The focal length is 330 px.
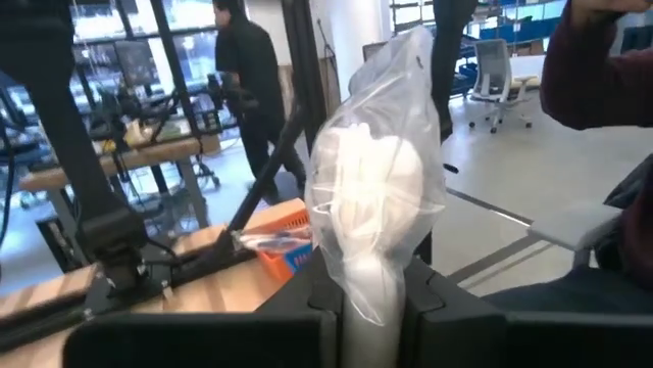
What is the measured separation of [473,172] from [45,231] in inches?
126.12

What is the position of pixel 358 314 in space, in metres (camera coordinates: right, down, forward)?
(0.006, 0.024, 0.062)

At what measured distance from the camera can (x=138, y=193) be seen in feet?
10.199

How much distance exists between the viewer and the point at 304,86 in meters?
0.526

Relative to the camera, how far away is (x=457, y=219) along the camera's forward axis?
224.9 centimetres

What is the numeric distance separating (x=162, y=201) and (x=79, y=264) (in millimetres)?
982

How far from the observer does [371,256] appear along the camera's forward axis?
6.7cm

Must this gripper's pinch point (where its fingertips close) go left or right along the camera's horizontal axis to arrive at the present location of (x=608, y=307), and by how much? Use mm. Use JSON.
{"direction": "right", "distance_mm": 453}

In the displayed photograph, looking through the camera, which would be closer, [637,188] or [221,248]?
[221,248]

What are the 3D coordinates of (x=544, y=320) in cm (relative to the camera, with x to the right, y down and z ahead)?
(2.3, 1.4, 3.4)

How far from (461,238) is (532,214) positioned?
0.551m

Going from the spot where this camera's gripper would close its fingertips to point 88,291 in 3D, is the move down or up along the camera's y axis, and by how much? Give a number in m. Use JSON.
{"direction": "down", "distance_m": 0.149}

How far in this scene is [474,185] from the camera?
267.6cm

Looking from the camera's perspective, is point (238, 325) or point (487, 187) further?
point (487, 187)

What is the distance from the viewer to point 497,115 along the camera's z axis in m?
3.952

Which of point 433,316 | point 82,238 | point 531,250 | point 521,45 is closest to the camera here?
point 433,316

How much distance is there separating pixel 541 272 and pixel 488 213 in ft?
2.171

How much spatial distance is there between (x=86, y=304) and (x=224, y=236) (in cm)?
22.3

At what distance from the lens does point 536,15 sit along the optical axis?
4.586m

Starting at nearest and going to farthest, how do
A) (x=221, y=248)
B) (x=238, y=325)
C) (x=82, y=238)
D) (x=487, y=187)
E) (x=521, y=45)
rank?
(x=238, y=325) → (x=82, y=238) → (x=221, y=248) → (x=487, y=187) → (x=521, y=45)

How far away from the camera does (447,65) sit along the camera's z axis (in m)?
0.654

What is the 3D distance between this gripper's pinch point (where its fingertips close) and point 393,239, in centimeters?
4.2

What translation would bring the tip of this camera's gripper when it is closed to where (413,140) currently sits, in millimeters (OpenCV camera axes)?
(9, -29, -37)

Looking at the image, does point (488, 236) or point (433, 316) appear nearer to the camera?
point (433, 316)

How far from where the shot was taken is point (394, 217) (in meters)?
0.069

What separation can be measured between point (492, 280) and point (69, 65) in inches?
70.80

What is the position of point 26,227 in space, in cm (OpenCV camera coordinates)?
(-292.2, 38.7, 316.1)
